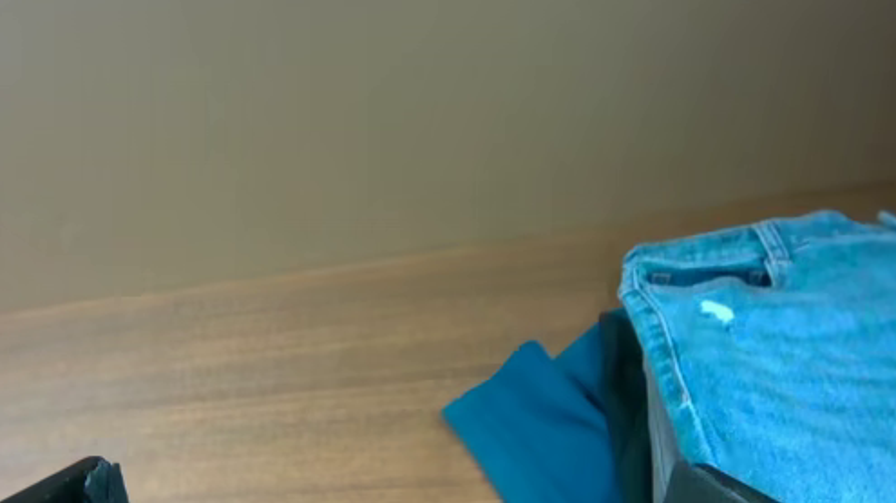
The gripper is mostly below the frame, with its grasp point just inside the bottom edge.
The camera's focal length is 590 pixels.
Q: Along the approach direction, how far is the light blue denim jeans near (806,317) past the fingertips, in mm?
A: Still 227 millimetres.
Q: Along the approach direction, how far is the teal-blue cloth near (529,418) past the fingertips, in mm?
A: Still 214 millimetres.
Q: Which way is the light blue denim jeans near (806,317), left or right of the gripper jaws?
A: Going by the photo, right.
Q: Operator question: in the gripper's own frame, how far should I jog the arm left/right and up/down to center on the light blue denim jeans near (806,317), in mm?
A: It's 236 millimetres to the right and 93 millimetres down.
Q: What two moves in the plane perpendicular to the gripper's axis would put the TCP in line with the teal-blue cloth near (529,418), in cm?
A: In the end effector's frame, pointing the fingers straight at the teal-blue cloth near (529,418) calls for a shift of 7.9 centimetres to the right and 15.6 centimetres down.
